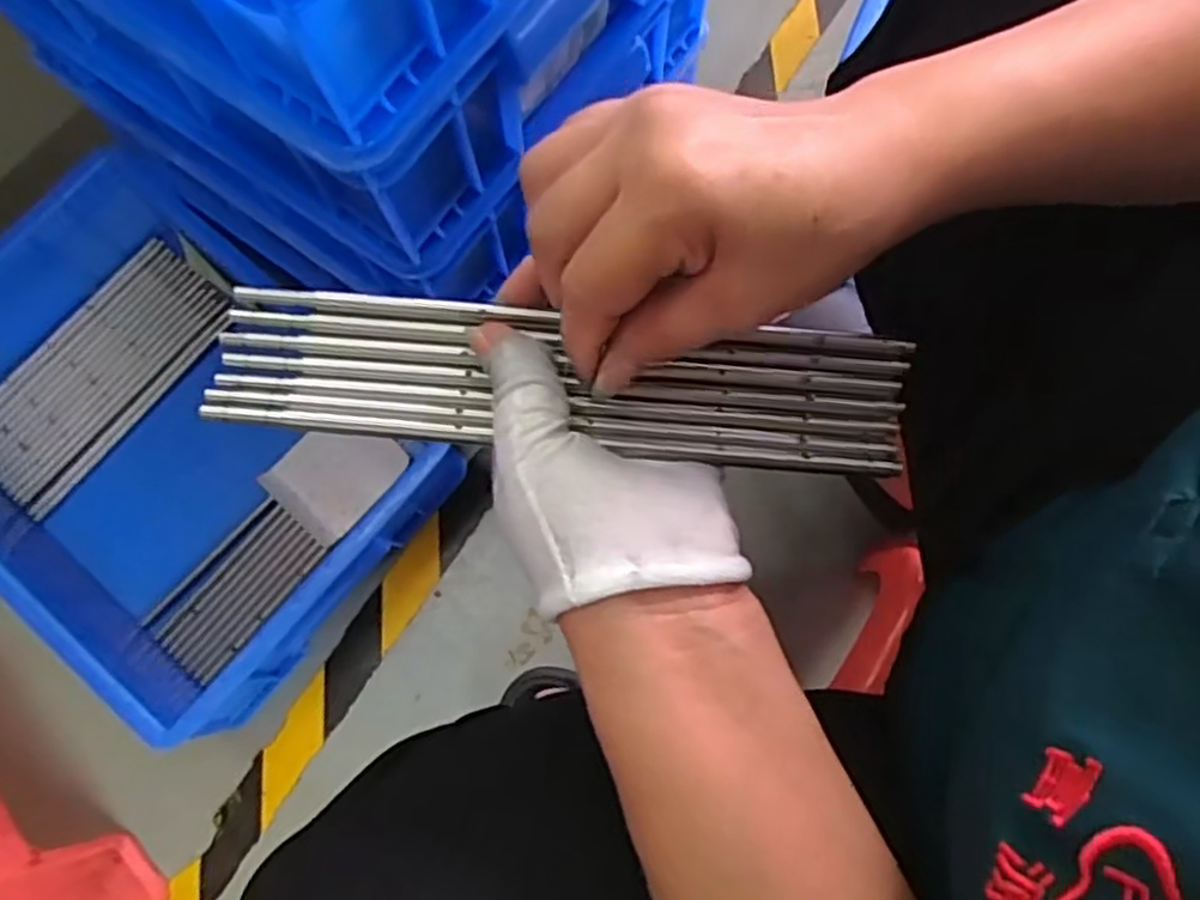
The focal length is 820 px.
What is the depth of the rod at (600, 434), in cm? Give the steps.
Edges: (207, 403), (900, 465)
Physical size: about 25.2 cm
Size in the image = sqrt((900 - 207)^2 + (465 - 403)^2) = 696 px
Distance from the camera = focal length * physical size / size in the image = 820 * 25.2 / 696 = 29.7 cm
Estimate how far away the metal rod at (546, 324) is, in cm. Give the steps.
Edges: (244, 307), (899, 358)
Physical size: about 24.5 cm
Size in the image = sqrt((899 - 244)^2 + (358 - 307)^2) = 657 px
Distance from the camera = focal length * physical size / size in the image = 820 * 24.5 / 657 = 30.6 cm
